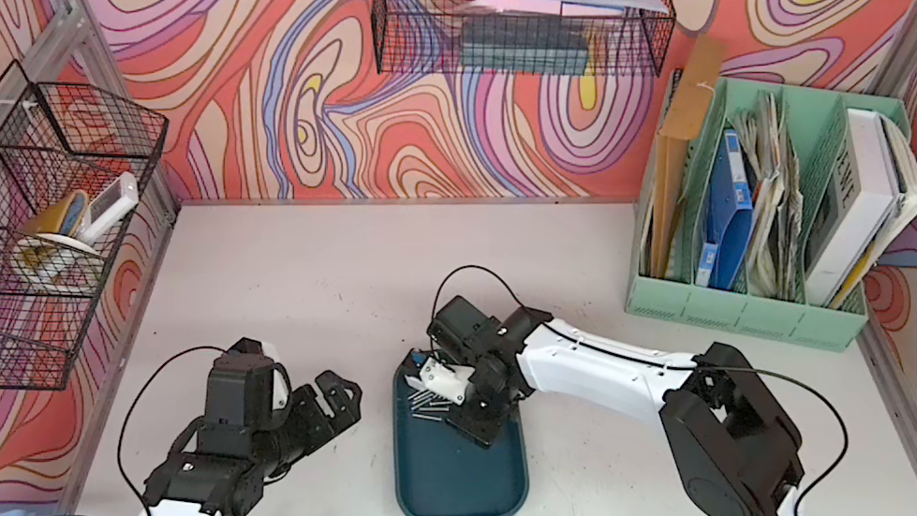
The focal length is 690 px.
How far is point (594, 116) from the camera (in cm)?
114.6
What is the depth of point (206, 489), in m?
0.57
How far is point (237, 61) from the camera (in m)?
1.05
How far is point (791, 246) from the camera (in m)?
0.95
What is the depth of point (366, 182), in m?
1.24
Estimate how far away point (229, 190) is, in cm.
124.7
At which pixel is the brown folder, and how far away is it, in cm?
(692, 100), 87.9 cm
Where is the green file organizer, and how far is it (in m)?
(736, 209), 0.919 m
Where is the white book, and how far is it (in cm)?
(881, 182), 88.4 cm
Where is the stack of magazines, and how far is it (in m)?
(777, 236), 0.944 m
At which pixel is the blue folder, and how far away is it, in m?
(734, 210), 0.919 m
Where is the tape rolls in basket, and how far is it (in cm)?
(78, 219), 77.0 cm
